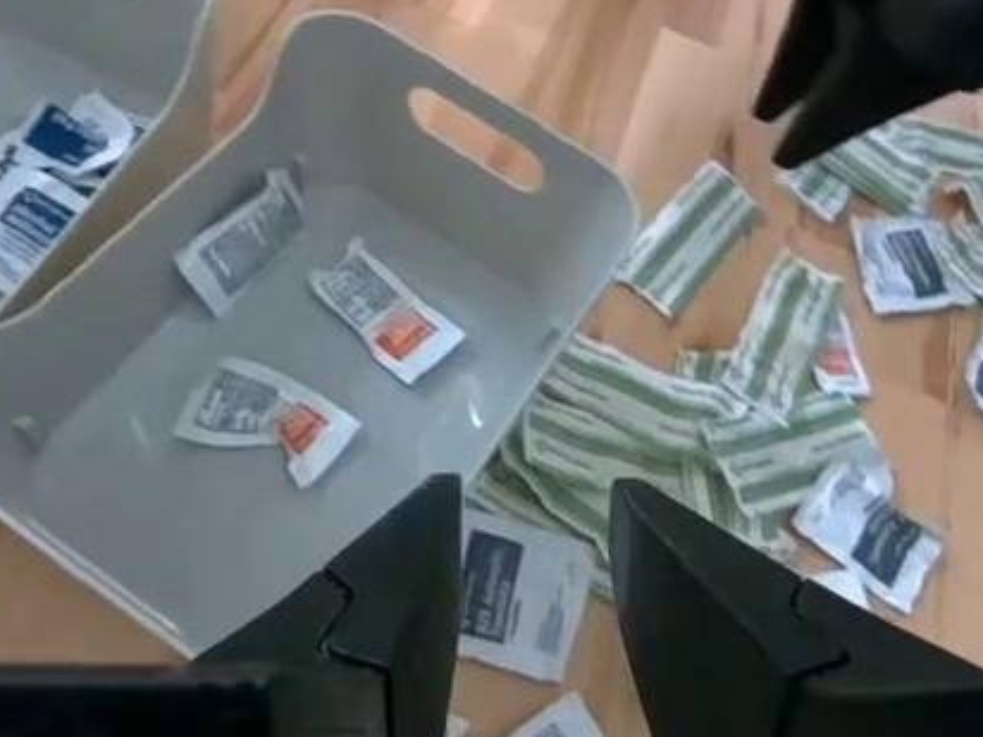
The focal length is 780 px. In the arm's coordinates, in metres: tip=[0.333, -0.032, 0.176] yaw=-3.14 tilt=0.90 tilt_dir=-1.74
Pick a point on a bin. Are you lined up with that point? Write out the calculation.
Bin: at (32, 404)
Going straight down, the gripper lands at: (395, 704)
Offset right in the picture ≈ -0.127 m
Offset up in the picture ≈ 0.083 m
Picture right, in the arm's axes = (cos(yaw), sin(yaw)) = (cos(-3.14), sin(-3.14)) = (-1.000, -0.002)
Picture up, in the arm's axes = (-sin(yaw), cos(yaw)) = (0.002, -1.000)
Move = offset right × picture right + offset up × picture up = -0.127 × (-1.000, -0.002) + 0.083 × (0.002, -1.000) = (0.127, -0.083) m
Goal = tip + move = (0.333, -0.032) + (0.127, -0.083) = (0.460, -0.115) m
Length of the move = √(0.127² + (-0.083)²) = 0.152 m
Lined up (within 0.02 m)? 0.152 ≥ 0.02, so no
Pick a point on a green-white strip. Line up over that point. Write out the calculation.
Green-white strip: at (795, 308)
Going straight down, the gripper lands at: (395, 704)
Offset right in the picture ≈ 0.166 m
Offset up in the picture ≈ 0.168 m
Picture right, in the arm's axes = (cos(yaw), sin(yaw)) = (cos(-3.14), sin(-3.14)) = (-1.000, -0.002)
Picture up, in the arm's axes = (-sin(yaw), cos(yaw)) = (0.002, -1.000)
Move = offset right × picture right + offset up × picture up = 0.166 × (-1.000, -0.002) + 0.168 × (0.002, -1.000) = (-0.166, -0.168) m
Goal = tip + move = (0.333, -0.032) + (-0.166, -0.168) = (0.167, -0.200) m
Length of the move = √((-0.166)² + (-0.168)²) = 0.236 m
Already lined up (within 0.02 m)? 0.236 ≥ 0.02, so no
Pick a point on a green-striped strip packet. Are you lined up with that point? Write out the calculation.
Green-striped strip packet: at (712, 213)
Going straight down, the gripper lands at: (395, 704)
Offset right in the picture ≈ 0.135 m
Offset up in the picture ≈ 0.219 m
Picture right, in the arm's axes = (cos(yaw), sin(yaw)) = (cos(-3.14), sin(-3.14)) = (-1.000, -0.002)
Picture up, in the arm's axes = (-sin(yaw), cos(yaw)) = (0.002, -1.000)
Move = offset right × picture right + offset up × picture up = 0.135 × (-1.000, -0.002) + 0.219 × (0.002, -1.000) = (-0.135, -0.219) m
Goal = tip + move = (0.333, -0.032) + (-0.135, -0.219) = (0.198, -0.251) m
Length of the move = √((-0.135)² + (-0.219)²) = 0.257 m
Lined up (within 0.02 m)? 0.257 ≥ 0.02, so no
